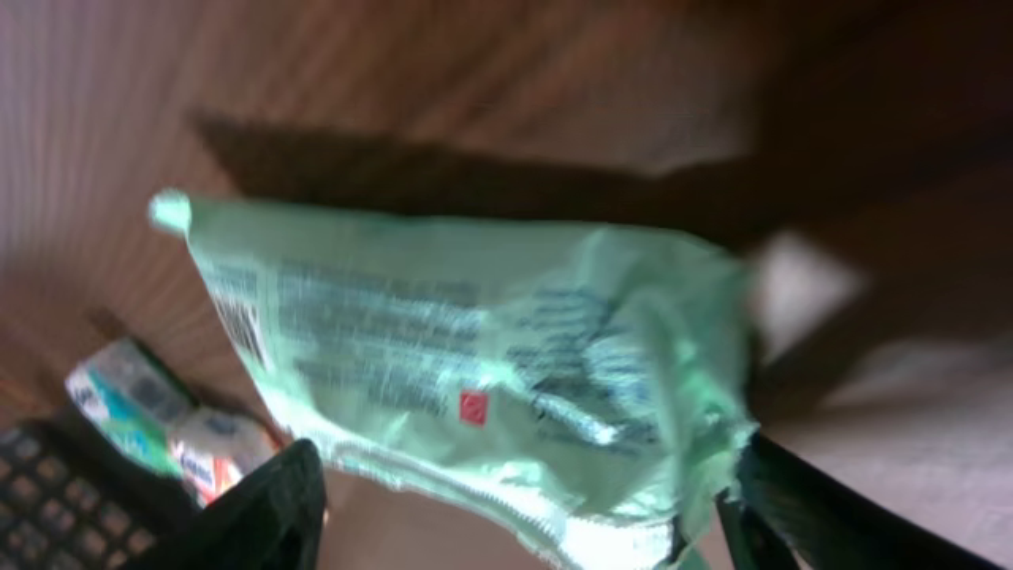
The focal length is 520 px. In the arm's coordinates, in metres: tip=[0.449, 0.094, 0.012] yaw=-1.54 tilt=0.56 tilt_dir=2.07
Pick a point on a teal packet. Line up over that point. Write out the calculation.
Teal packet: at (497, 361)
Where the gripper would land: (500, 471)
Gap right in the picture ~ -0.002 m
Gap up in the picture ~ 0.027 m
Picture right, in the arm's axes = (cos(yaw), sin(yaw)) = (cos(-1.54), sin(-1.54)) = (0.031, -1.000)
Picture up, in the arm's axes = (-sin(yaw), cos(yaw)) = (1.000, 0.031)
Move = gap right * picture right + gap up * picture up = -0.002 * (0.031, -1.000) + 0.027 * (1.000, 0.031) = (0.027, 0.003) m
New position = tip + move = (0.449, 0.094) + (0.027, 0.003) = (0.476, 0.097) m
Length of the move = sqrt(0.027**2 + 0.003**2) = 0.027 m
Lined up before the move (within 0.02 m)? 0.027 >= 0.02, so no
